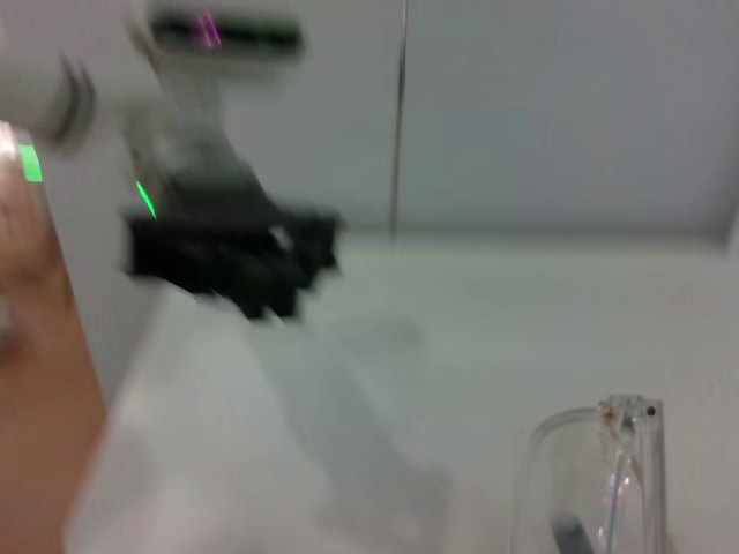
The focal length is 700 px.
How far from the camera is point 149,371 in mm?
617

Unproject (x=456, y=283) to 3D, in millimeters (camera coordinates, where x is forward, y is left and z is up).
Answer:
(764, -87, -4)

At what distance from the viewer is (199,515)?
0.489 meters

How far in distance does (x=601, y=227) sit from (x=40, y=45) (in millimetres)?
599

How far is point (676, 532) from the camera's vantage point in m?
0.486

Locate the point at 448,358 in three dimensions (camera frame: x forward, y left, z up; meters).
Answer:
(0.651, -0.067, -0.074)

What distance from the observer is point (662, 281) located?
2.565ft

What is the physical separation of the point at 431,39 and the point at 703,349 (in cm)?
39.2

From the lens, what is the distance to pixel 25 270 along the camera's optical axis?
212.6 centimetres

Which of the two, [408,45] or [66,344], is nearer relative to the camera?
[408,45]

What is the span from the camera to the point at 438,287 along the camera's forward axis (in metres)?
0.753

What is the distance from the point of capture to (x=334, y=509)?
0.498 metres

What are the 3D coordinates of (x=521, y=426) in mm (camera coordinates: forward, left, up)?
(575, -118, -121)

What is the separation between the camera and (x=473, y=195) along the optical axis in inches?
29.48

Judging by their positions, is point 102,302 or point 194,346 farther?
point 102,302

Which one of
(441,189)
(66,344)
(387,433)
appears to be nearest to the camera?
(387,433)

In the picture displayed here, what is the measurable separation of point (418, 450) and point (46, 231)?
1940mm

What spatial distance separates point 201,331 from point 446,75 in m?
0.342

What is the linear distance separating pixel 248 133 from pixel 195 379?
25.8 centimetres

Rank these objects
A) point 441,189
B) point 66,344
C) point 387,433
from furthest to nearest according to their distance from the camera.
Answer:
point 66,344
point 441,189
point 387,433

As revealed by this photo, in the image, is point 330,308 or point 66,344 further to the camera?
point 66,344

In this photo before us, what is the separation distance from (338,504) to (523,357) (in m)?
0.241

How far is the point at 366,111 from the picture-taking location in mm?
697
